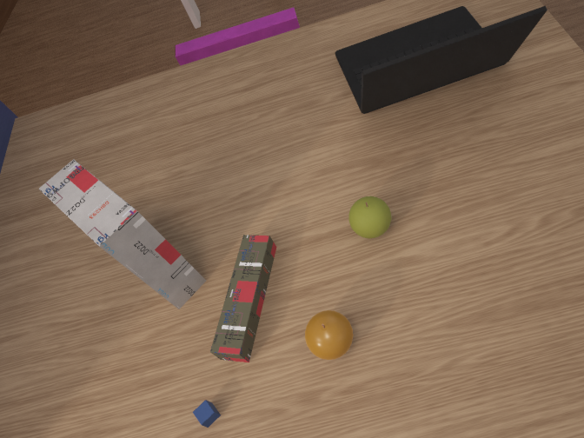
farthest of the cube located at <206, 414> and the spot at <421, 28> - The spot at <421, 28>
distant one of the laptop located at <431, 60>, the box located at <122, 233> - The laptop
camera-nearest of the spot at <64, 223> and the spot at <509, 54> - The spot at <509, 54>
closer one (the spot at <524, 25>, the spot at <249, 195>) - The spot at <524, 25>
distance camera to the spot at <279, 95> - 101.5 cm
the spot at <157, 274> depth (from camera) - 71.5 cm
